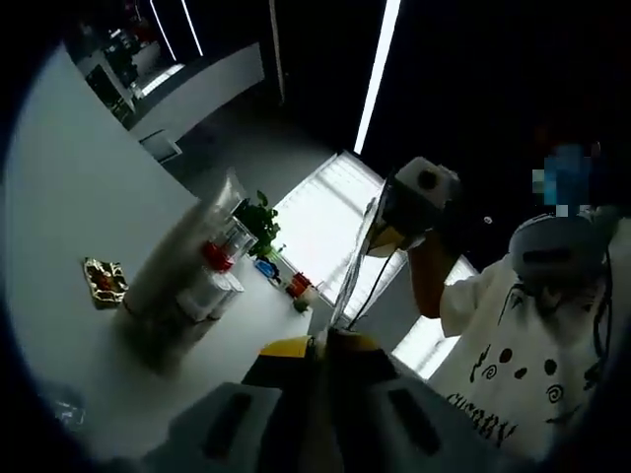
Operator: Is it the point at x=301, y=306 or the point at x=371, y=262 that's closer to the camera?
Robot: The point at x=301, y=306.
Operator: Estimate the camera's range to the point at x=253, y=124.
Robot: 2.91 m.
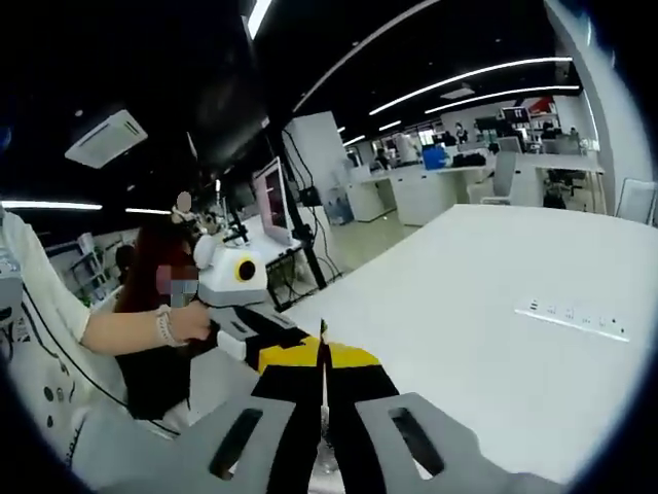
Operator: Is it the point at x=182, y=334 or the point at x=416, y=323 that's closer to the camera?
Robot: The point at x=182, y=334.
Operator: Estimate the camera's range to the point at x=467, y=189.
Robot: 2.25 m.
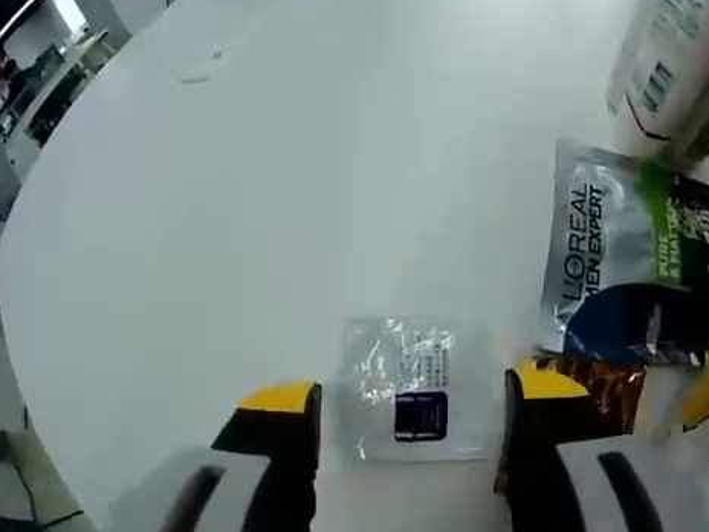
Operator: Is it the point at x=365, y=401 or the point at x=427, y=150 that's closer to the camera?
Robot: The point at x=365, y=401.
Operator: Estimate the camera's range to the point at x=182, y=418.
Robot: 0.15 m.
